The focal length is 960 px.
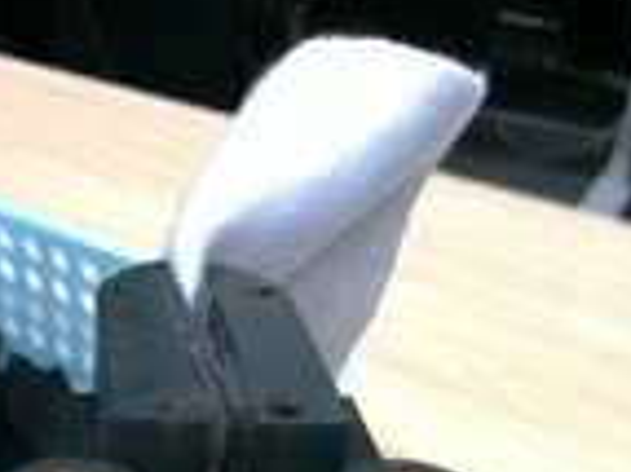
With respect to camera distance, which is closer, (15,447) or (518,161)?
(15,447)

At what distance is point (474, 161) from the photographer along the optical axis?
193.4cm

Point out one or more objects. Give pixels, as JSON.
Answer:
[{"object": "sock", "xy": [324, 152]}]

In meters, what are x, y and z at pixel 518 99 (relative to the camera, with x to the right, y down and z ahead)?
(0.407, -0.285, 2.168)

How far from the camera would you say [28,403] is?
36.9cm

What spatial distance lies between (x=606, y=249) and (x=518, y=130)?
1.536 metres

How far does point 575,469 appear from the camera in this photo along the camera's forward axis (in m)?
0.415

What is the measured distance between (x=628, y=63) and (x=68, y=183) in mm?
1705

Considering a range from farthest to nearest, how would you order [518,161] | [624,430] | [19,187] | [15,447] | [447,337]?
1. [518,161]
2. [19,187]
3. [447,337]
4. [624,430]
5. [15,447]

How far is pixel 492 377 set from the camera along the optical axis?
0.459 m

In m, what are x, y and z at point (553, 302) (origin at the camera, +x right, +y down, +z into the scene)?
(0.114, 0.033, 0.511)

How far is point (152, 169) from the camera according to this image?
59.4cm

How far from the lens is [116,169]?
591 mm

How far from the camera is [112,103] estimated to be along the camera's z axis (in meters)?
0.664

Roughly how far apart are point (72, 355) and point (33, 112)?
292 mm

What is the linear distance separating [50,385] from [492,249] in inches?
10.44

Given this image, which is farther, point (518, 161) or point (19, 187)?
point (518, 161)

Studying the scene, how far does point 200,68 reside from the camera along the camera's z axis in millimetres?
1658
